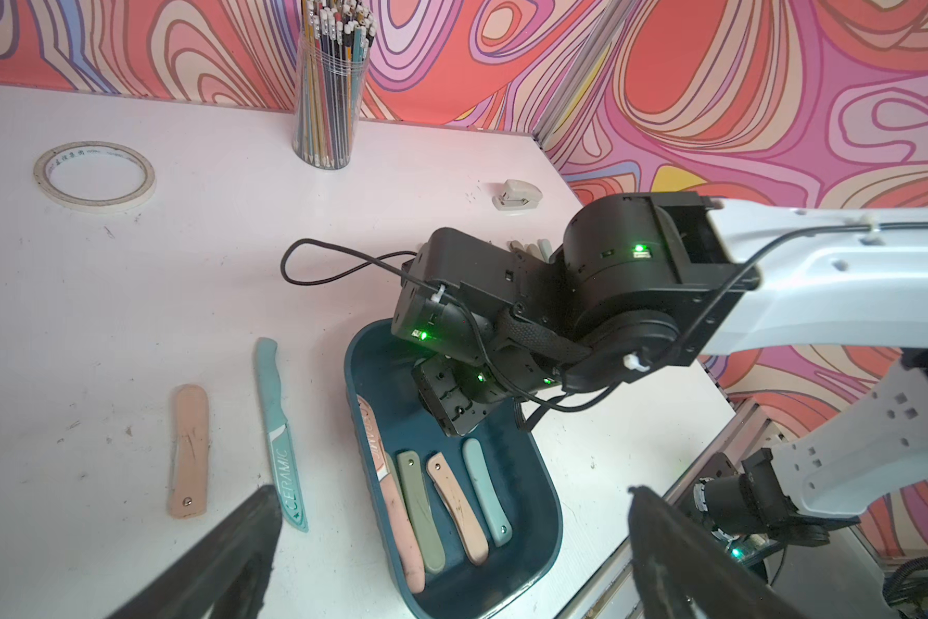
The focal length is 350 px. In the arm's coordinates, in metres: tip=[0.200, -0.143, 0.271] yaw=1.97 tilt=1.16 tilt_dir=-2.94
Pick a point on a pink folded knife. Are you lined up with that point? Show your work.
Pink folded knife: at (189, 452)
Spot straight below the gripper: (319, 562)
Offset right in the picture: about -0.116 m
Offset up in the picture: about 0.066 m
Picture right, in the arm's axes = (cos(yaw), sin(yaw)) = (cos(1.97), sin(1.97)) = (-0.389, 0.921)
Picture up, in the arm's axes = (-sin(yaw), cos(yaw)) = (-0.921, -0.389)
Move = offset right * picture right + offset up * picture up = -0.116 * (-0.389, 0.921) + 0.066 * (-0.921, -0.389) = (-0.016, -0.133) m
Target = tip + move = (0.200, -0.143) + (-0.016, -0.133) = (0.184, -0.276) m
Distance to move = sqrt((-0.016)^2 + (-0.133)^2) = 0.134 m
Lined up (within 0.02 m)? 0.134 >= 0.02, so no
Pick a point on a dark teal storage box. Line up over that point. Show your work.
Dark teal storage box: at (546, 486)
Spot straight below the gripper: (319, 562)
Offset right in the picture: about 0.182 m
Offset up in the picture: about 0.053 m
Picture right, in the arm's axes = (cos(yaw), sin(yaw)) = (cos(1.97), sin(1.97)) = (-0.389, 0.921)
Picture up, in the arm's axes = (-sin(yaw), cos(yaw)) = (-0.921, -0.389)
Move = offset right * picture right + offset up * picture up = 0.182 * (-0.389, 0.921) + 0.053 * (-0.921, -0.389) = (-0.120, 0.147) m
Target = tip + move = (0.200, -0.143) + (-0.120, 0.147) = (0.080, 0.004) m
Distance to move = sqrt((-0.120)^2 + 0.147^2) = 0.190 m
Lined up before moving (within 0.02 m)? 0.190 >= 0.02, so no
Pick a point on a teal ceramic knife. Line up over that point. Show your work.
Teal ceramic knife: at (278, 433)
Spot straight below the gripper: (319, 562)
Offset right in the picture: about -0.055 m
Offset up in the picture: about 0.088 m
Picture right, in the arm's axes = (cos(yaw), sin(yaw)) = (cos(1.97), sin(1.97)) = (-0.389, 0.921)
Picture up, in the arm's axes = (-sin(yaw), cos(yaw)) = (-0.921, -0.389)
Move = offset right * picture right + offset up * picture up = -0.055 * (-0.389, 0.921) + 0.088 * (-0.921, -0.389) = (-0.060, -0.085) m
Target = tip + move = (0.200, -0.143) + (-0.060, -0.085) = (0.140, -0.228) m
Distance to move = sqrt((-0.060)^2 + (-0.085)^2) = 0.104 m
Lined up before moving (within 0.02 m)? 0.104 >= 0.02, so no
